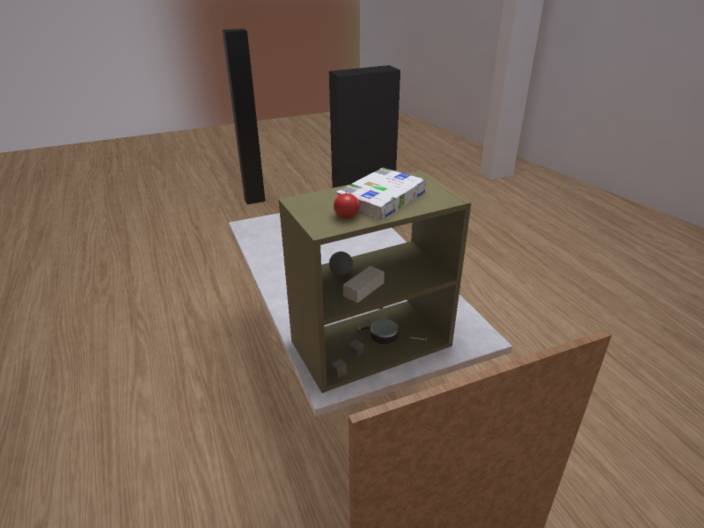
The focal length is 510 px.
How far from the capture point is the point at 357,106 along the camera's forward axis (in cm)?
248.3

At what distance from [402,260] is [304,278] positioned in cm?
34.7

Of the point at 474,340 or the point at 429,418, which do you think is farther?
the point at 474,340

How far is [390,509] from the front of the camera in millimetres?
1179

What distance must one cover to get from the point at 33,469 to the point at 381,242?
1.609m

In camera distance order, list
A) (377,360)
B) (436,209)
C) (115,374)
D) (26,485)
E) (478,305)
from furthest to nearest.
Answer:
(478,305) → (115,374) → (26,485) → (377,360) → (436,209)

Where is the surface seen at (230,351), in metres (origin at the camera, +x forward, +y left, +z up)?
(2.519, 0.602, -0.433)

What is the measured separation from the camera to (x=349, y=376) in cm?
140.7

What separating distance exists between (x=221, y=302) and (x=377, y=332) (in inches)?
61.96

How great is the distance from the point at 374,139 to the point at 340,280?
1.401 metres

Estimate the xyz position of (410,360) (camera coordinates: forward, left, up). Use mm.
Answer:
(1476, -170, -279)

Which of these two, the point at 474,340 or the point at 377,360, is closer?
the point at 377,360

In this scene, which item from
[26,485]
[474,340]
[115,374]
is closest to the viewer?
[474,340]

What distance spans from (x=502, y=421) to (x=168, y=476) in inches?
53.73

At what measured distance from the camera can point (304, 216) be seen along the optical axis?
121.5cm

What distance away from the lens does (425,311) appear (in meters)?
1.598

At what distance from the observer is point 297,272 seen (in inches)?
51.16

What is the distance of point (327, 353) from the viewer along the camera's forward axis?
4.872 ft

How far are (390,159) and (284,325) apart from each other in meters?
1.386

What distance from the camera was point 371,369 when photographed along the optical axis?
4.690 ft

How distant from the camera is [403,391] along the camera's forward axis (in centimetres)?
229.3

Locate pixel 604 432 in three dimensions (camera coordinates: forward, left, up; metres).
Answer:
(2.096, -1.037, -0.693)
